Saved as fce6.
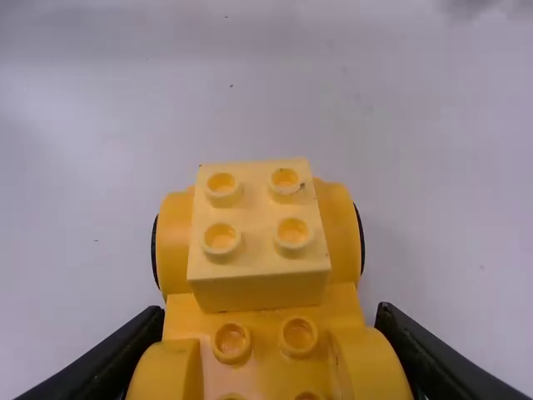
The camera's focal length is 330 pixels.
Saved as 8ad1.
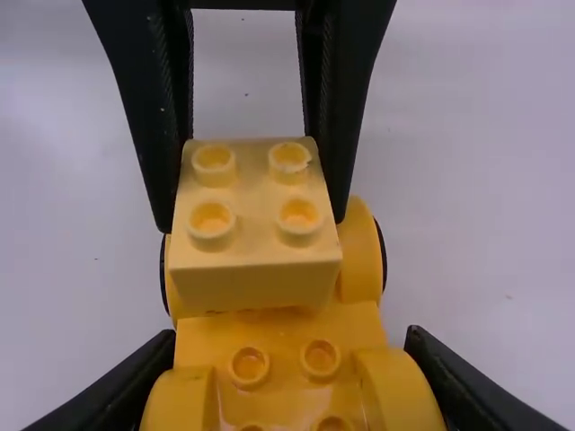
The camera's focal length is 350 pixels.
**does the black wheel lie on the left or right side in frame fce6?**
Left.

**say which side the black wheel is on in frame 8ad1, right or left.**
Right.

